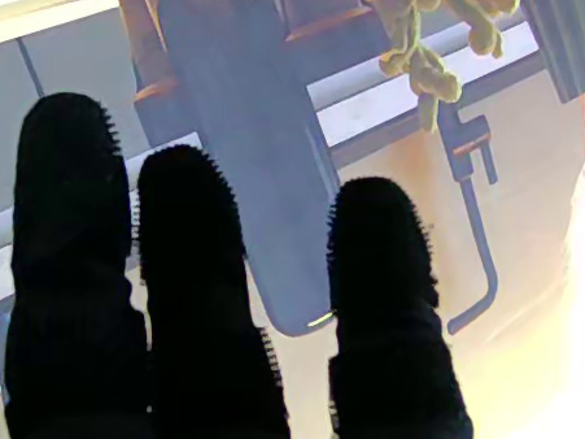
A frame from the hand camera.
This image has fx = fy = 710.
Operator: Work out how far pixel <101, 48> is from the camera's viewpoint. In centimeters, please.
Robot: 40.7cm
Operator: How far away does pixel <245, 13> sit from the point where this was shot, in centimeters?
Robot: 45.8cm
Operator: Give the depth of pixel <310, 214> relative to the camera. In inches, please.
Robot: 19.3in
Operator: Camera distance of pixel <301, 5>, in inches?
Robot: 18.9in
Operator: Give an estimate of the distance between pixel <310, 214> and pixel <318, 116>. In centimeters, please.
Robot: 6.8cm
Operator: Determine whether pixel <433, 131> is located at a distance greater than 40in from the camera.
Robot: no
